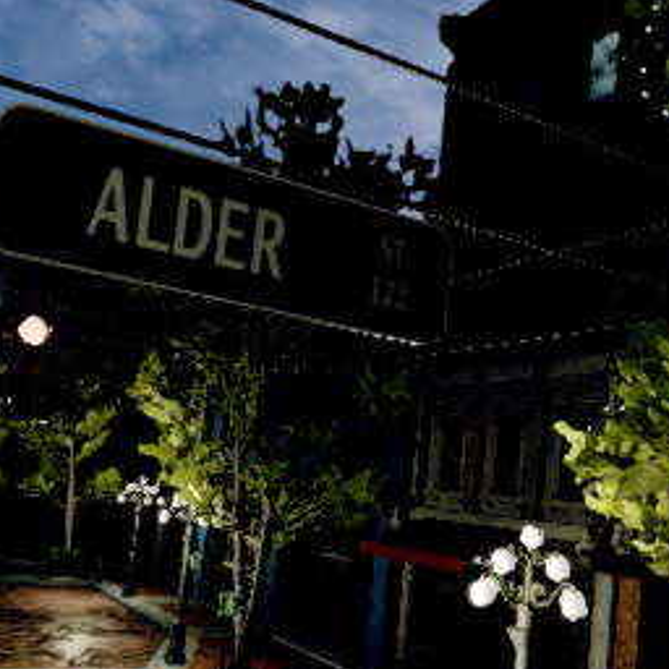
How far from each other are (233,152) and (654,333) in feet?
13.1

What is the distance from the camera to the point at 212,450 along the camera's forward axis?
16222mm

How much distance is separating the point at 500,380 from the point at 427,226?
42.0 feet

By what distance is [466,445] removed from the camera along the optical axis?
16396 mm

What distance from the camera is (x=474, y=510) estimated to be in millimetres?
15666

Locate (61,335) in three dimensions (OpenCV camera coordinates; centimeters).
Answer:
(-236, 1, 708)

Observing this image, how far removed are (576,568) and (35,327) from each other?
31.8 ft

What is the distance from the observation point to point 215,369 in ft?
50.5

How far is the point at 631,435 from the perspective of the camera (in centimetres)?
589

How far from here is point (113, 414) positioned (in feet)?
92.9

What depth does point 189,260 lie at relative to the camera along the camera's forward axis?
280 centimetres

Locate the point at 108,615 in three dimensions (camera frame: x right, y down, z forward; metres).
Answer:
(-6.19, 7.63, 22.00)

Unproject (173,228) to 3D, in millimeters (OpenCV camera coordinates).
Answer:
(-542, -352, 2790)

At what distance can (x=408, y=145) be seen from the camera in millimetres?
18213

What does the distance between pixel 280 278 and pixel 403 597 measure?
15179 millimetres

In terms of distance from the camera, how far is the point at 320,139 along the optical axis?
614 inches
